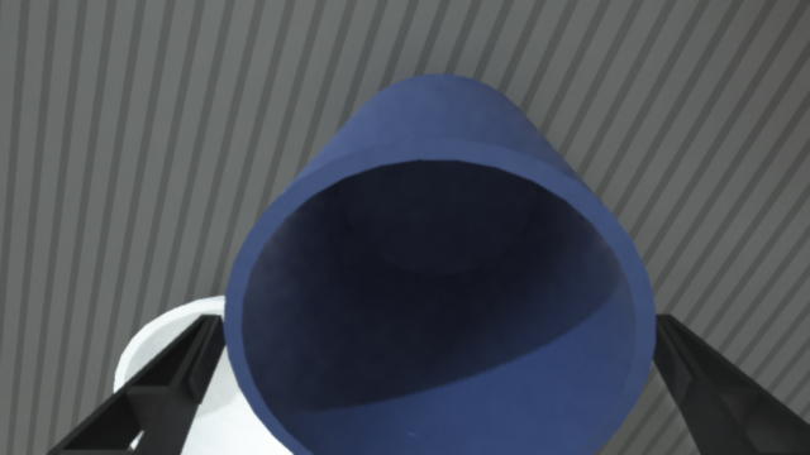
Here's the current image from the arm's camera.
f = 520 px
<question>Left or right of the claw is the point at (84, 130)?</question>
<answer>left</answer>
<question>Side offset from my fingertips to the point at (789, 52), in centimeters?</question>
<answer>right by 10.5 centimeters</answer>
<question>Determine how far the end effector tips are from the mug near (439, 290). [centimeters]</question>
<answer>6.0 centimeters</answer>
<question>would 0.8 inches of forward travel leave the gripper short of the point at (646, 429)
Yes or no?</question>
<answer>yes</answer>
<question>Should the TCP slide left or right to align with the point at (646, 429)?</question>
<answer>right</answer>
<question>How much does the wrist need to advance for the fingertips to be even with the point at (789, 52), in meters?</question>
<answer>0.074 meters</answer>
